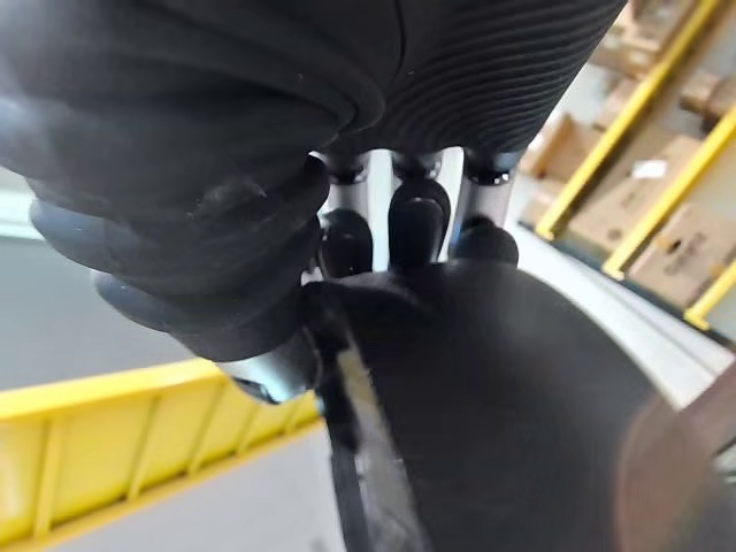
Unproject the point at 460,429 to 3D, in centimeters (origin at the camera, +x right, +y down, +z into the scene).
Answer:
(1.8, 2.5, 6.3)

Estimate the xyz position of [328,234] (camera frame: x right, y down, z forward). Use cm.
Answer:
(-1.0, -1.9, 11.7)

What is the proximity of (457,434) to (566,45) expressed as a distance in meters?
0.071

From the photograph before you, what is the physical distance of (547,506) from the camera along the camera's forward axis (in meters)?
0.060

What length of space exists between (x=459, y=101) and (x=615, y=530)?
0.091 metres

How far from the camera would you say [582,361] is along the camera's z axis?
73mm

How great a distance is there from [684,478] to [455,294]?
5.7 centimetres

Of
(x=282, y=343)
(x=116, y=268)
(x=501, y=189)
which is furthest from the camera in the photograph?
(x=501, y=189)

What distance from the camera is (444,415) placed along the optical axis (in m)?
0.064

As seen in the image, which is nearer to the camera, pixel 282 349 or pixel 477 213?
pixel 282 349

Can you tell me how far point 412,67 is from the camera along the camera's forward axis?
0.212 feet

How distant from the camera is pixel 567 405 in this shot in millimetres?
67

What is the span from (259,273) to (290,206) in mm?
14

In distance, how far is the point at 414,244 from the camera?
0.130 meters

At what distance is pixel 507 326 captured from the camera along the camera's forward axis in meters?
0.075

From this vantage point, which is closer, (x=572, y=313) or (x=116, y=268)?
(x=116, y=268)

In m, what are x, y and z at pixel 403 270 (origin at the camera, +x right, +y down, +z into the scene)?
(0.012, -0.005, 0.093)

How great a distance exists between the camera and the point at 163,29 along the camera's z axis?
1.45 inches

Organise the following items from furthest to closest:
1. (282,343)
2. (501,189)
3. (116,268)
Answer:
(501,189), (282,343), (116,268)

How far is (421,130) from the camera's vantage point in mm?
87

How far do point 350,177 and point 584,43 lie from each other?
0.070 metres

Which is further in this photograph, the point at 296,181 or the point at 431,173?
the point at 431,173

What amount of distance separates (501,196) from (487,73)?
0.059 metres
